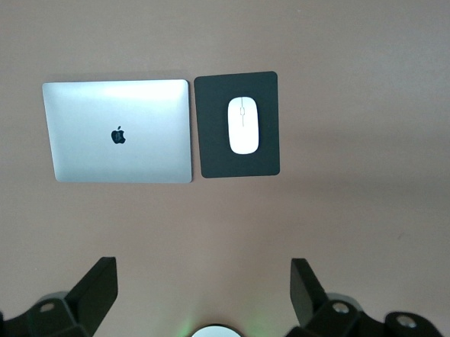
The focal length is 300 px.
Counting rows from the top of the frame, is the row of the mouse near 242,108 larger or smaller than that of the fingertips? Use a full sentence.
The row number is smaller for the mouse near 242,108.
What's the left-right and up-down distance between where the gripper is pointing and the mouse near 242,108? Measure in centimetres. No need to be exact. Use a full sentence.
To line the gripper up with the mouse near 242,108, it should move 5 centimeters right and 13 centimeters up.
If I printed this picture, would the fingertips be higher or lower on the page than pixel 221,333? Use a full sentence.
The fingertips are higher in the picture.
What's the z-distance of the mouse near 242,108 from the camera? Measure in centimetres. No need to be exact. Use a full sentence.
Relative to the camera, the mouse near 242,108 sits at a depth of 57 centimeters.
